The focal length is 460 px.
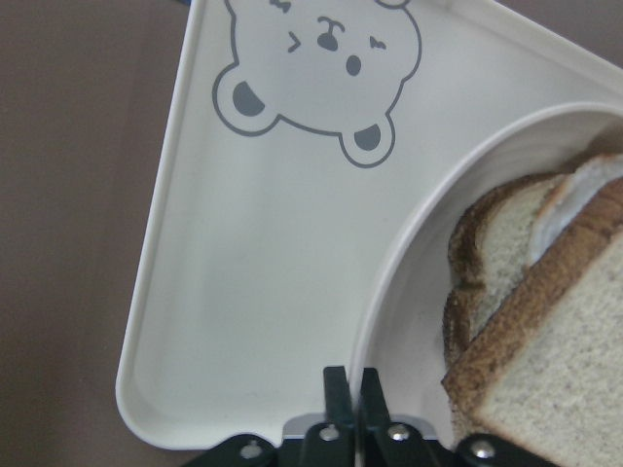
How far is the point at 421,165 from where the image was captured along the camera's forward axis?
0.267m

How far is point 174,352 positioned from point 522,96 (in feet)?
0.834

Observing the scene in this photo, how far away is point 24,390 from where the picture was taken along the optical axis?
0.206 meters

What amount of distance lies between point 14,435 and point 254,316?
0.122 metres

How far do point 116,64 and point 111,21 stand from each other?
1.8 cm

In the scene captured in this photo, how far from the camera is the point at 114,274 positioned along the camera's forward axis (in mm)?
214

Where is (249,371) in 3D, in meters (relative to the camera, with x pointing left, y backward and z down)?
(0.038, -0.248, 0.075)

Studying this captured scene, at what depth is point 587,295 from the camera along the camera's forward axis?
16.3 centimetres

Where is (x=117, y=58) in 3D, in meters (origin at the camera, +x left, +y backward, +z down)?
(0.089, -0.199, -0.077)

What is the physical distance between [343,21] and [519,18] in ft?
0.384

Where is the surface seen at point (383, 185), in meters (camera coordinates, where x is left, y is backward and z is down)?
(-0.036, -0.260, -0.028)

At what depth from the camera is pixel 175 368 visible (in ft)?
0.757

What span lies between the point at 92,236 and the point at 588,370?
0.700 feet

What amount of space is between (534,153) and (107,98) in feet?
0.618

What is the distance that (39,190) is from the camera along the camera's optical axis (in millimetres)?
195

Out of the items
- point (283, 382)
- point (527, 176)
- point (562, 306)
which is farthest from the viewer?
point (283, 382)

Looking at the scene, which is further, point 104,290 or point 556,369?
point 104,290

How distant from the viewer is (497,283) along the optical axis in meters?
0.182

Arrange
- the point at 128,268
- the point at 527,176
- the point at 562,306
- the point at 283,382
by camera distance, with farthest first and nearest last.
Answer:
the point at 283,382 → the point at 128,268 → the point at 527,176 → the point at 562,306

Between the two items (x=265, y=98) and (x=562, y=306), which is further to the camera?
(x=265, y=98)

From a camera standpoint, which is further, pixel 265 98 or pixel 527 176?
pixel 265 98

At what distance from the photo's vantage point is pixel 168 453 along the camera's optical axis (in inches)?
9.54

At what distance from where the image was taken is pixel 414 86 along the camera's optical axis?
254 mm
